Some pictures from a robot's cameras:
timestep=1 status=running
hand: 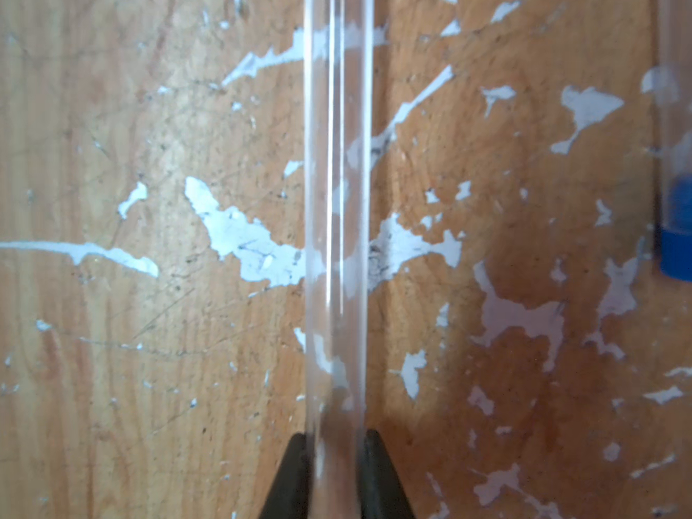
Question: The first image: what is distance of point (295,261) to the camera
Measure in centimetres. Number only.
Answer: 9.2

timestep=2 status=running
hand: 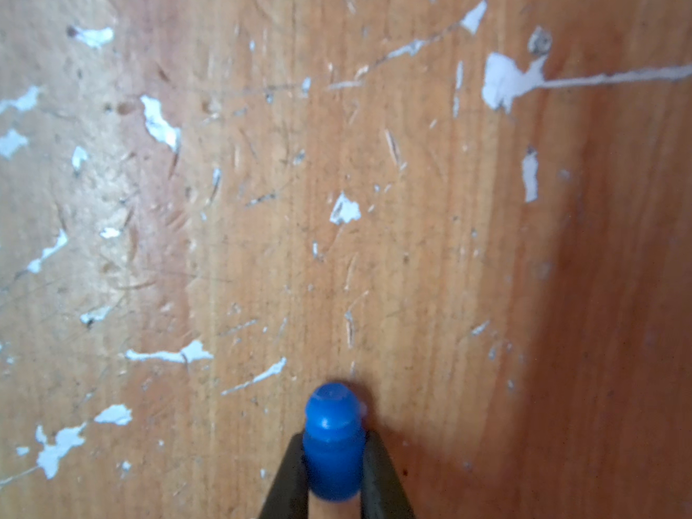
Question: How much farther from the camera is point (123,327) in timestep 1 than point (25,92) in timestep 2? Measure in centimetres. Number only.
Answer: 2.3

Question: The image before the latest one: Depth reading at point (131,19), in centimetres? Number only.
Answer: 7.6

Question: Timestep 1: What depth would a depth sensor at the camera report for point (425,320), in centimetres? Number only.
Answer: 9.7

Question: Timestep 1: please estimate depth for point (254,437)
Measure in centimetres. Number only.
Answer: 10.9

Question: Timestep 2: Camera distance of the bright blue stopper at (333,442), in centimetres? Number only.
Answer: 8.4

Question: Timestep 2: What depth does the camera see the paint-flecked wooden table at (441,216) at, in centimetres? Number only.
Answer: 8.6

